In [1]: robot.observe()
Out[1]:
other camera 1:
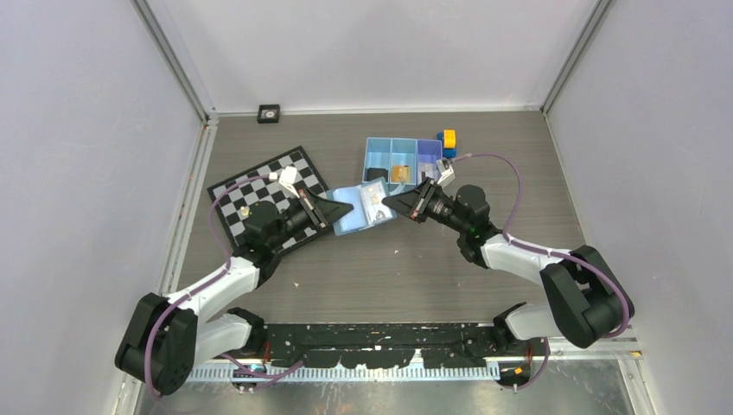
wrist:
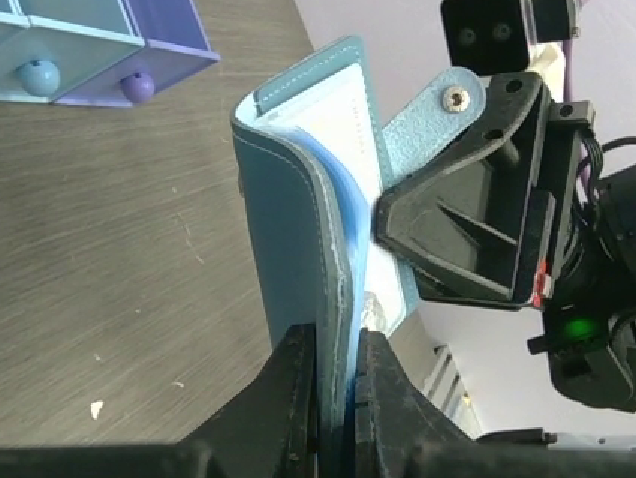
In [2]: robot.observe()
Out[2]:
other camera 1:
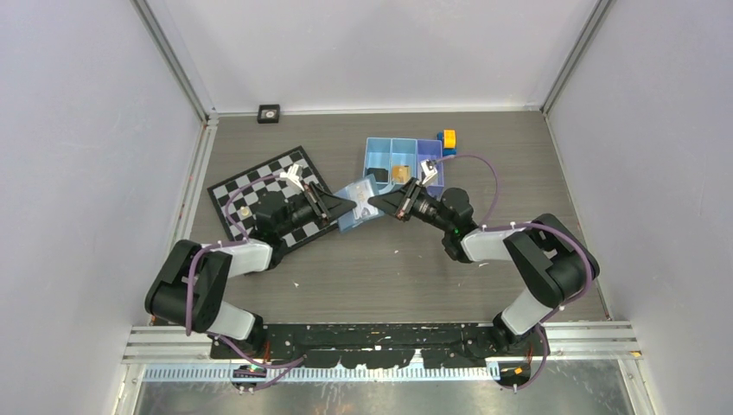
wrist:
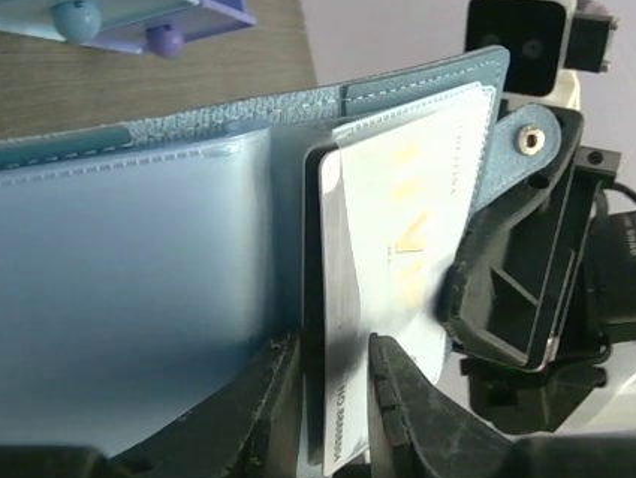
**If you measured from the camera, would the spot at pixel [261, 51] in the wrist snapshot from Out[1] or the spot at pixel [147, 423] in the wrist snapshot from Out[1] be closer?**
The spot at pixel [147, 423] in the wrist snapshot from Out[1]

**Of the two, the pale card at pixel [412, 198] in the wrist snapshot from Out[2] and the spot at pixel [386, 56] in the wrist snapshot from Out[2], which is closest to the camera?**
The pale card at pixel [412, 198] in the wrist snapshot from Out[2]

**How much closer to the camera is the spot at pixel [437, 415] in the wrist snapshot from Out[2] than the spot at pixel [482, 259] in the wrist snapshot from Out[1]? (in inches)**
6.8 in

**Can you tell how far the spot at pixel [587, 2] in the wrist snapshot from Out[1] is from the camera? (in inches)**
27.1 in

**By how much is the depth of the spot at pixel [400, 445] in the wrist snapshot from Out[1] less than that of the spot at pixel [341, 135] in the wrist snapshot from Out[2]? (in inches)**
1.8 in

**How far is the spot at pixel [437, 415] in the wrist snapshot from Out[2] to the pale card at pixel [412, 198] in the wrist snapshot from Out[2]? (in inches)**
2.7 in

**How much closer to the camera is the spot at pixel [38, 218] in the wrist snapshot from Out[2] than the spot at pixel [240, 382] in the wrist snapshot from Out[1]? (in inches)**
13.3 in

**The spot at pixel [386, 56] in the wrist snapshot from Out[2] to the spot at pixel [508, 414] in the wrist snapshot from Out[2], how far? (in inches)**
19.8 in

